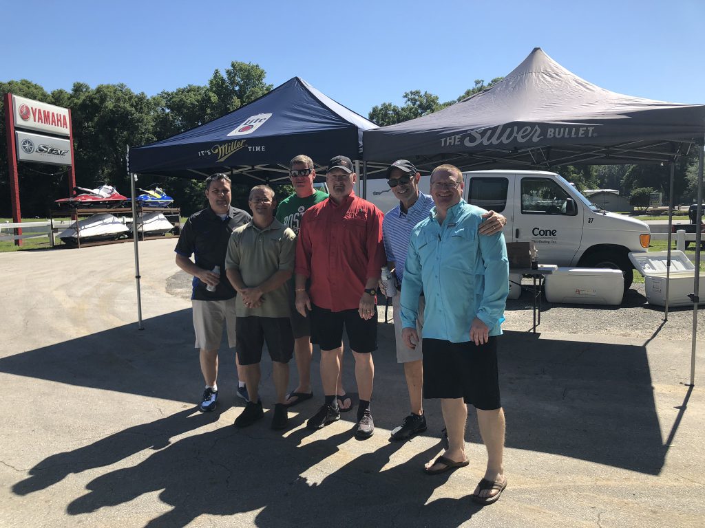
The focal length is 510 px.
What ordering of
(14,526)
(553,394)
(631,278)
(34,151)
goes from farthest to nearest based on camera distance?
(34,151)
(631,278)
(553,394)
(14,526)

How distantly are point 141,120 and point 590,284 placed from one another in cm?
4133

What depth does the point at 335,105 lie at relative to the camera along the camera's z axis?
23.0 ft

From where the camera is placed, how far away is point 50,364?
5469 mm

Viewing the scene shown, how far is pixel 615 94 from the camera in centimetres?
582

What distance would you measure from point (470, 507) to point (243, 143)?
4538mm

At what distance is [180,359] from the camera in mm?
5691

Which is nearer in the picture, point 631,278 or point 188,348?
point 188,348

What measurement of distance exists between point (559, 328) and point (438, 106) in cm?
4451

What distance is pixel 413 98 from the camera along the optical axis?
48.6 m

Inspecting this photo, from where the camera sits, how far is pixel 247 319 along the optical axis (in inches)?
154

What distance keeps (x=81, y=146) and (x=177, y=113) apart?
27.3 feet

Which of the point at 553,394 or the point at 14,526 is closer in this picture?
the point at 14,526

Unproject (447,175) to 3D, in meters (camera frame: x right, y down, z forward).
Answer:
(0.54, -0.50, 2.86)

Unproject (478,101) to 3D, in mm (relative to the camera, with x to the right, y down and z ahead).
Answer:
(1571, -2025, 6305)

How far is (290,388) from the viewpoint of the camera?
4.81 meters

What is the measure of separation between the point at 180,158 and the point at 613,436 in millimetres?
5392

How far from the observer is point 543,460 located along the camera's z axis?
10.9 ft

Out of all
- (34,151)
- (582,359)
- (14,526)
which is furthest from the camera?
(34,151)

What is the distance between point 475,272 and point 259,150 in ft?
12.3

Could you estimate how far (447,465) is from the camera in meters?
3.15

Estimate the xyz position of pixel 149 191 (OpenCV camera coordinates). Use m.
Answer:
(-8.92, -3.19, 22.30)

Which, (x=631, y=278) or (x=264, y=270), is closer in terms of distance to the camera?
(x=264, y=270)
